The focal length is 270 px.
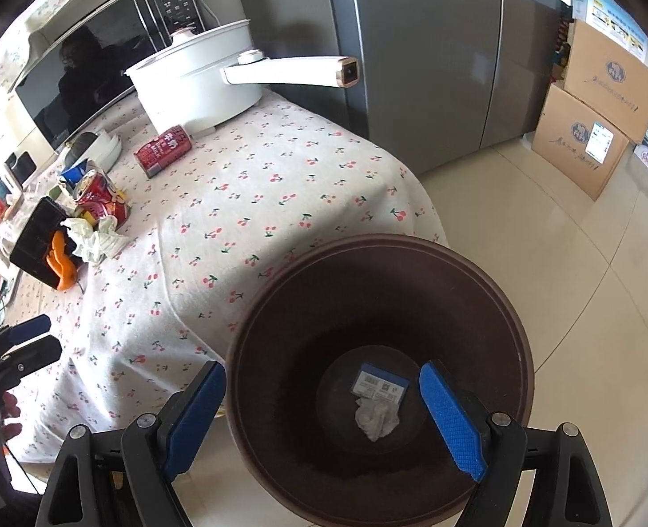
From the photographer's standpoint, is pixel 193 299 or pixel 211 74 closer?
pixel 193 299

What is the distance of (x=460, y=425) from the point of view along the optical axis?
67mm

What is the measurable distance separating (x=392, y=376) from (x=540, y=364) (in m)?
0.324

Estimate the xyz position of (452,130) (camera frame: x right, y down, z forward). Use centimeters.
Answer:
(31.1, -33.2, 56.4)

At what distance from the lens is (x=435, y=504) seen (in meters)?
0.134

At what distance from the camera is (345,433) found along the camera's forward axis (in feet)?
1.270

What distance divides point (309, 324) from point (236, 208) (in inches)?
5.99

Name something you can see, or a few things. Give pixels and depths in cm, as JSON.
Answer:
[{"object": "white tissue wad", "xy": [376, 418], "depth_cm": 38.6}, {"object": "dark brown bin", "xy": [518, 346], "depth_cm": 18.1}, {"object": "small blue box", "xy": [381, 385], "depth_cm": 41.9}]

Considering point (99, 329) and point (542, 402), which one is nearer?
point (99, 329)

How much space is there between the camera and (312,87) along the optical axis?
548mm

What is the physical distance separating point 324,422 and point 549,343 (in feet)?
1.596

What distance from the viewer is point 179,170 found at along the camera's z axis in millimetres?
345

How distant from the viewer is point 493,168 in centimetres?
68.6

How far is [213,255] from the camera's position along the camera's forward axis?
229 millimetres

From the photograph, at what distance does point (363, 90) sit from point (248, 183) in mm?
283

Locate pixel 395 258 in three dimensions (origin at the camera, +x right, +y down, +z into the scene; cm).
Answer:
(6.9, -0.5, 25.8)

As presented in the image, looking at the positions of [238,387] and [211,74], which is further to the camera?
[211,74]

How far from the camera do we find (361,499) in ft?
0.563
